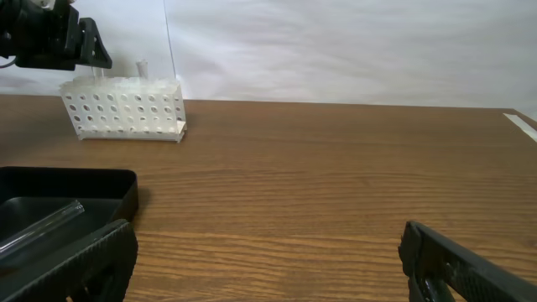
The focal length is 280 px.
How far should the end effector advance along its axis to be level with the test tube seen at <47, 225>?
A: 5.7 centimeters
B: 25.9 centimeters
C: 2.7 centimeters
D: 12.1 centimeters
D: 12.1 centimeters
Relative to my fingertips, how far to the side is the test tube seen at <47, 225>?
A: 25.2 centimeters to the left
B: 25.2 centimeters to the right
A: 25.2 centimeters to the left
